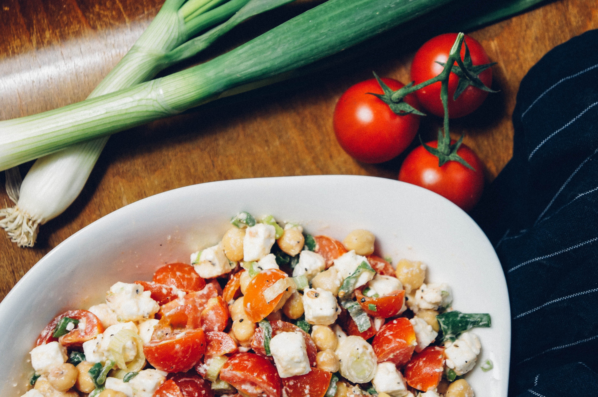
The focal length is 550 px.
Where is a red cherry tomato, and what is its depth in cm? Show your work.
Position in the image: (373, 123)
Endpoints: (338, 99), (407, 146)
Size in the image = √((407 - 338)² + (146 - 99)²) = 83 px
True size ≈ 3.6 cm
Distance = focal length × true size / size in the image = 550 × 3.6 / 83 = 23.9 cm
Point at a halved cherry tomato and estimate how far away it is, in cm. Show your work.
Position in the image: (75, 332)
Endpoints: (37, 338), (101, 323)
Size in the image = √((101 - 37)² + (338 - 323)²) = 66 px
True size ≈ 2.5 cm
Distance = focal length × true size / size in the image = 550 × 2.5 / 66 = 20.8 cm
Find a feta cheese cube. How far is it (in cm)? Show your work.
Position in the image: (131, 302)
Endpoints: (106, 294), (157, 311)
Size in the image = √((157 - 106)² + (311 - 294)²) = 54 px
True size ≈ 2.1 cm
Distance = focal length × true size / size in the image = 550 × 2.1 / 54 = 21.4 cm
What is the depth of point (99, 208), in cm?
24.2
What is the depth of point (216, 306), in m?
0.215
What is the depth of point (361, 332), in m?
0.221
